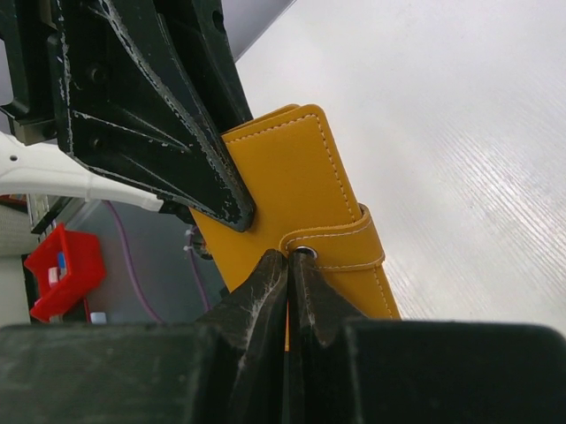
how far away is pixel (253, 199) from pixel (50, 329)
Report lengths in mm. No need to be exact. Digits only.
115
Tell me: pixel (50, 329) or pixel (544, 169), which is nearer the camera?
pixel (50, 329)
how far is pixel (112, 237) from pixel (275, 27) in real life
Report lengths in mm. No need to be exact. Digits only.
512
distance pixel (360, 167) and pixel (544, 169)
Report lengths in mm. No need to be exact. Digits only.
207
Can you tell me whether pixel (360, 167) or pixel (275, 27) is closer to the camera?
pixel (360, 167)
Say which is nearer to the lens: pixel (112, 237) or pixel (253, 199).
pixel (253, 199)
Tell me the distance from the viewpoint to pixel (67, 281). Report lengths in mm. No need to be exact. Digits only.
706
